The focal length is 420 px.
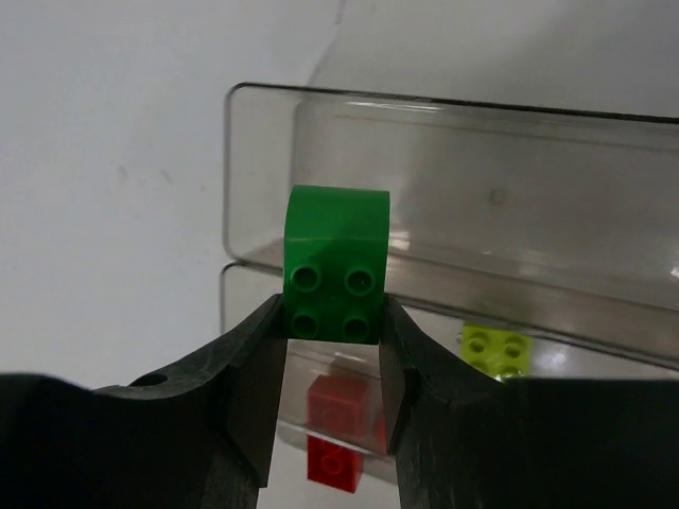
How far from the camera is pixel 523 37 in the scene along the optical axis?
0.600 ft

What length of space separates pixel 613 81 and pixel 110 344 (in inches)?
14.69

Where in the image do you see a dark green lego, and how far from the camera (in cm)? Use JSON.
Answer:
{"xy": [337, 263], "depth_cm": 12.7}

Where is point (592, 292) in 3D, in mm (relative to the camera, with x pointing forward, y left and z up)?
(197, -116, -19)

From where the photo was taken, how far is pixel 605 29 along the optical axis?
0.172 meters

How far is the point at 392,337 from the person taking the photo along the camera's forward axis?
0.349 feet

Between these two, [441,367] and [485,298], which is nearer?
[441,367]

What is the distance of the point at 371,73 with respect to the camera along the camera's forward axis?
21.0 centimetres

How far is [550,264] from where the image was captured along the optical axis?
0.202 meters

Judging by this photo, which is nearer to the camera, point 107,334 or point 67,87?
point 67,87

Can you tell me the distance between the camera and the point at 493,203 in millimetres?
205

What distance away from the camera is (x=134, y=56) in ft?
0.844

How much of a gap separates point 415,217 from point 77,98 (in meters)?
0.245

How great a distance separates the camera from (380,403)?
0.820 ft

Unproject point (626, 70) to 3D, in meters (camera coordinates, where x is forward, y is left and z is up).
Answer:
(0.173, -0.117, 0.076)

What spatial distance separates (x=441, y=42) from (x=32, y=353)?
42.2 centimetres

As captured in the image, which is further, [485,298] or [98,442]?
[485,298]

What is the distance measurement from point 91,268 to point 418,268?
0.832 feet
